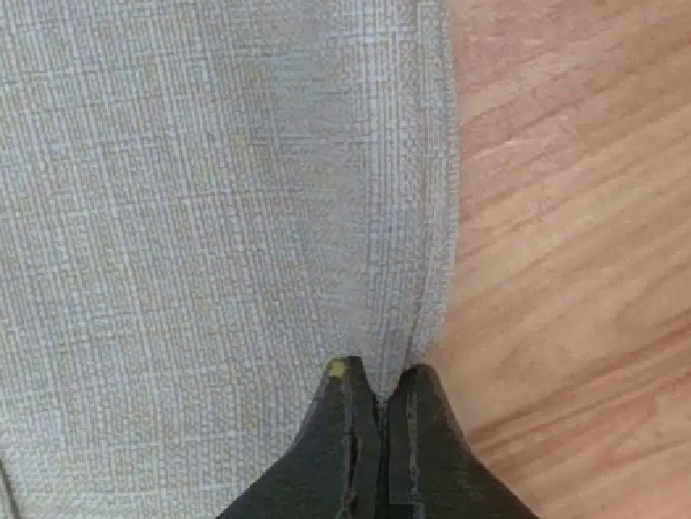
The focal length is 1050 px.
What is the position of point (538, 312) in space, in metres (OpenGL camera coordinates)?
(0.031, -0.009, -0.168)

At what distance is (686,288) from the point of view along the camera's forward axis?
0.168 meters

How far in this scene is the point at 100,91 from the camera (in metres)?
0.151

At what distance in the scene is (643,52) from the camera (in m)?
0.157

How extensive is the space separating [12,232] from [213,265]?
3.0 centimetres

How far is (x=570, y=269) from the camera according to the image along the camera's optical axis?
0.166 meters

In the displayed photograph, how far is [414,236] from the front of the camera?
0.155 m

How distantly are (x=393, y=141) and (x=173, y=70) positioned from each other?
0.108ft

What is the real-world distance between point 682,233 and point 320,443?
83mm

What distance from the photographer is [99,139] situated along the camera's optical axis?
15.3 cm

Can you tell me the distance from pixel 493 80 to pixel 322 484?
0.260 ft

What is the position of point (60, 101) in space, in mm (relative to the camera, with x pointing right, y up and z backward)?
(-40, 23, -151)

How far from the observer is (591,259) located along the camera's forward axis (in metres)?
0.166

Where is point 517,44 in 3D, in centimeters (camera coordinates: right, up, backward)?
(2.6, 3.2, -15.5)

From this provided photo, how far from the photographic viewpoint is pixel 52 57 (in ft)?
0.490

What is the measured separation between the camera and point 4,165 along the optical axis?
0.153 meters
